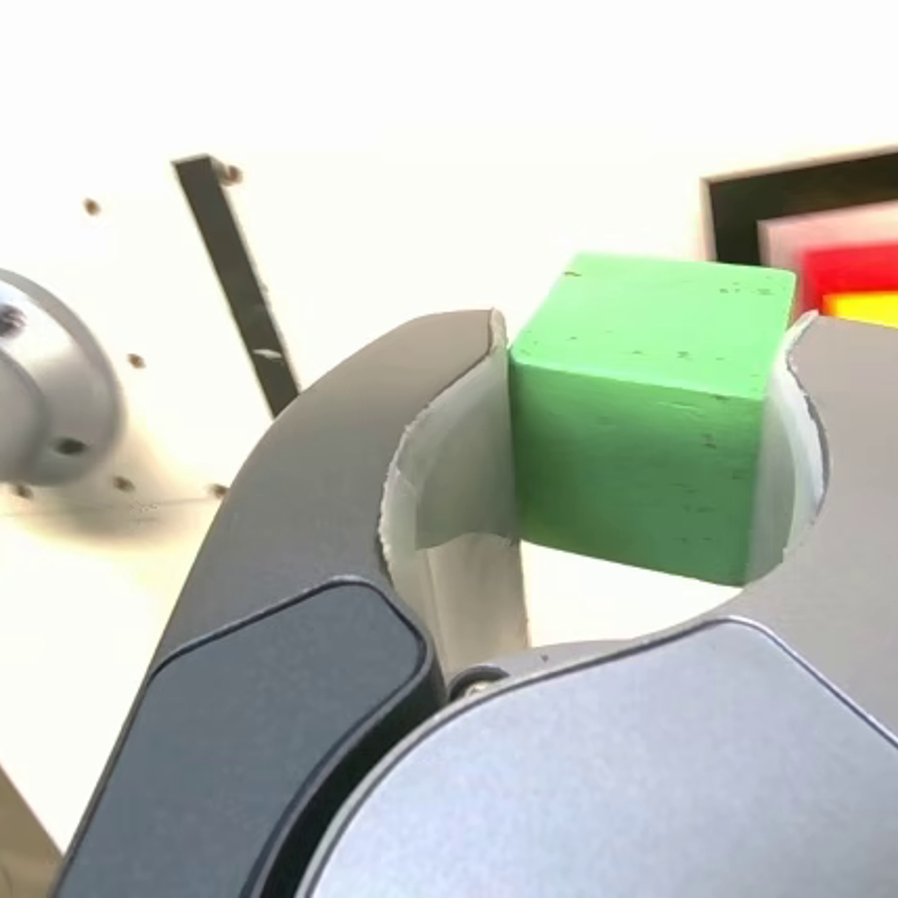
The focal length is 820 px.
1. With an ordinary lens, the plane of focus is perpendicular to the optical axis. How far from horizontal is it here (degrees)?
35
